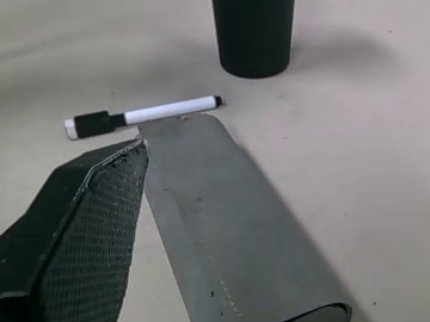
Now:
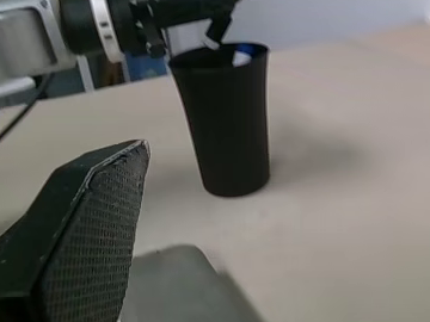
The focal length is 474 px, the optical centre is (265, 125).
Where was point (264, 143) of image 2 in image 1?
[288, 26]
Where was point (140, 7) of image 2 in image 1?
moved
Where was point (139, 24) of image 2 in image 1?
moved
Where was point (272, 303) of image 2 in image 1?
[291, 178]
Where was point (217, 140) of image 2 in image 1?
[242, 16]
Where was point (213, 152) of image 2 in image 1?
[235, 28]
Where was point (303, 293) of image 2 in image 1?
[322, 172]
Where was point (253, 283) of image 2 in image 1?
[272, 158]
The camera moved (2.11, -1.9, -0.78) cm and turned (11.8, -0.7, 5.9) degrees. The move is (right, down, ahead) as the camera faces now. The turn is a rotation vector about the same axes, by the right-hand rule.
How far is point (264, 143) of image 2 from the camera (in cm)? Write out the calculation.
In image 1: (288, 26)
Lens distortion: small
Without the rotation = (288, 26) rotated by (-11.8, 0.7, -5.9) degrees = (288, 123)
Shift in x = 288 - 264 = 24 px
Pixels from centre = 288 - 265 = 23 px
Depth = (focal length · move right - pixels from centre · move ahead) / shift = (474 · 2.11 - 23 · (-0.78)) / 24 = (1000.14 - (-17.94)) / 24 = 1018.08 / 24 = 42.4 cm
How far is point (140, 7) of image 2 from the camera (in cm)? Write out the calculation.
In image 1: it moved, so can't triangulate
Depth by eye ≈ 33.6 cm
